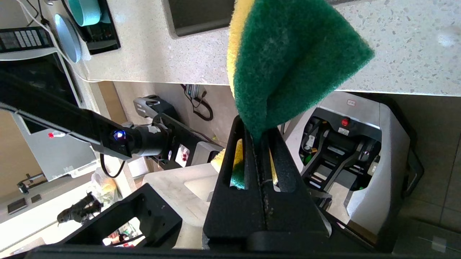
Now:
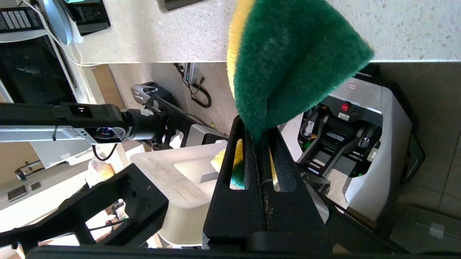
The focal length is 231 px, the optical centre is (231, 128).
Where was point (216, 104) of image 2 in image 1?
[218, 117]
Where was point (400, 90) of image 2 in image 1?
[397, 106]
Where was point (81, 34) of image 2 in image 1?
[90, 53]
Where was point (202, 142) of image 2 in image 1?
[208, 159]
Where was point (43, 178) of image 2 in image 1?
[43, 191]
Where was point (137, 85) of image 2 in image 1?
[139, 98]
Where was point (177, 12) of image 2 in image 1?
[186, 38]
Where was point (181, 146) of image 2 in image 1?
[188, 163]
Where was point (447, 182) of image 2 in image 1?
[448, 196]
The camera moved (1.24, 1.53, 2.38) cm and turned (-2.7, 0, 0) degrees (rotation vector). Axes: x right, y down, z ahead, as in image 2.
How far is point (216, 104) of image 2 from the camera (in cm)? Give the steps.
Match in image 1: (218, 117)
Lens distortion: small
Corrected for the turn = (218, 117) rotated by (2.7, 0, 0) degrees = (218, 106)
Disparity in x = 218 - 216 = 2 px, too small to triangulate
Depth ≈ 183.5 cm
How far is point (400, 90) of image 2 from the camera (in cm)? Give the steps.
Match in image 1: (397, 106)
Lens distortion: small
Corrected for the turn = (397, 106) rotated by (2.7, 0, 0) degrees = (398, 95)
Disparity in y = 95 - 90 = 5 px, too small to triangulate
Depth ≈ 77.9 cm
